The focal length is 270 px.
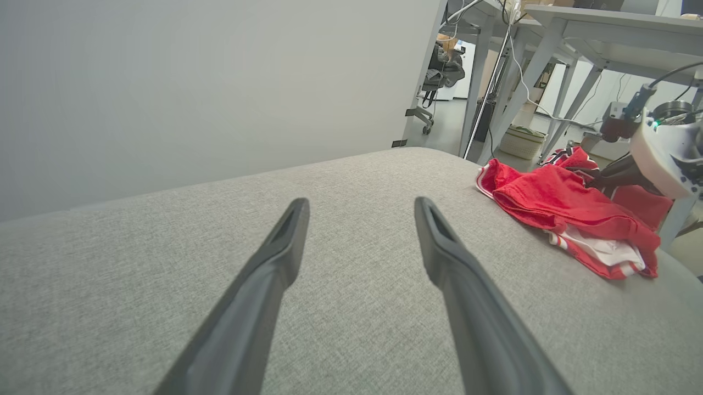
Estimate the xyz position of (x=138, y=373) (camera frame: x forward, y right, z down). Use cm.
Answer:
(11.7, -9.8, 8.5)

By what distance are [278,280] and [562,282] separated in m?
0.297

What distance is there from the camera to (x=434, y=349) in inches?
6.33

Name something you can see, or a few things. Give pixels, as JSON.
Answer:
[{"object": "office chair", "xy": [440, 71]}, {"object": "grey desk", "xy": [620, 27]}]

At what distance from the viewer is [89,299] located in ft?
0.470

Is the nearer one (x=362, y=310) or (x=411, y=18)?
(x=362, y=310)

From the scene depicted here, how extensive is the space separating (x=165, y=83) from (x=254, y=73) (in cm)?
14.1

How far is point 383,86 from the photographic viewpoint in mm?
691

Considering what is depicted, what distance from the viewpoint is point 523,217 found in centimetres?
34.0

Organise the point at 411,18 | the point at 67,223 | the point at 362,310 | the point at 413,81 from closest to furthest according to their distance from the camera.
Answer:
1. the point at 362,310
2. the point at 67,223
3. the point at 411,18
4. the point at 413,81

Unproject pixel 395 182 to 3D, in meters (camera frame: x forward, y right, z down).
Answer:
(0.387, 0.064, -0.009)

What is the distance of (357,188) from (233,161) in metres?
0.311

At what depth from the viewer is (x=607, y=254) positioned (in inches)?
11.17

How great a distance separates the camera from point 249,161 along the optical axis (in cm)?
55.4

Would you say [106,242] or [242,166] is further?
[242,166]

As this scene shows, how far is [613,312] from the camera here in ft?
0.766

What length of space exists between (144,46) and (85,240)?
31.6 cm

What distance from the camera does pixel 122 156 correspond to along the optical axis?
0.411 m
